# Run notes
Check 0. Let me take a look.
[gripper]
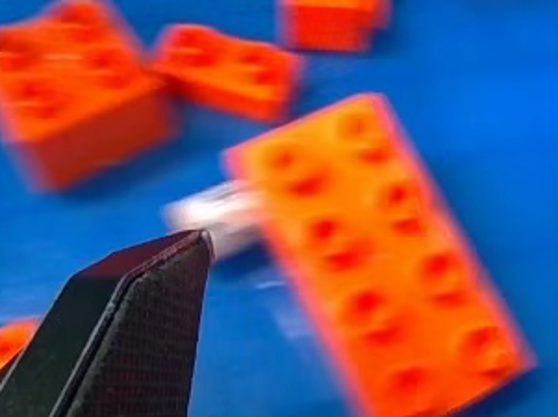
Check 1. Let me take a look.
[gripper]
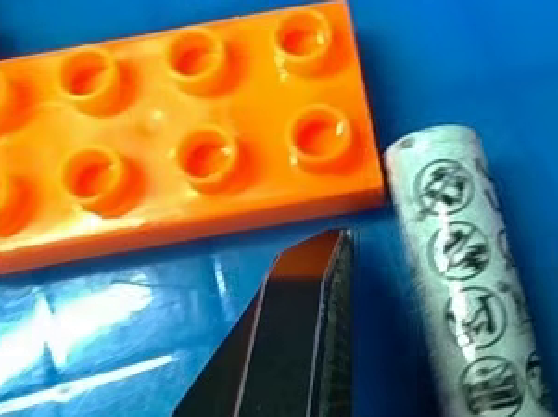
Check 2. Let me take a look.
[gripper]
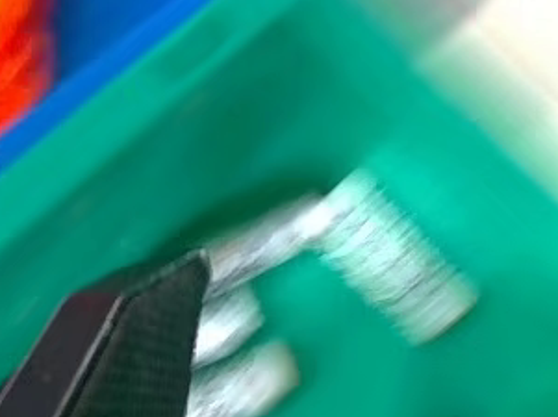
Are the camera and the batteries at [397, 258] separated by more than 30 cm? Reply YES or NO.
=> NO
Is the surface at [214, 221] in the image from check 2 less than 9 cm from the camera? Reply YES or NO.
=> NO
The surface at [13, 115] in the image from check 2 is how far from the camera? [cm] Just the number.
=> 18.9
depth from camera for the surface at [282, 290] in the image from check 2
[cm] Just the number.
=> 19.8
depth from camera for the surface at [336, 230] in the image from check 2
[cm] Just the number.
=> 19.7
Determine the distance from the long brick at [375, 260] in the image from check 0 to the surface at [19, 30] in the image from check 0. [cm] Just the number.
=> 9.4
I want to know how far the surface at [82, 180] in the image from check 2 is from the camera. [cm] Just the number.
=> 13.4
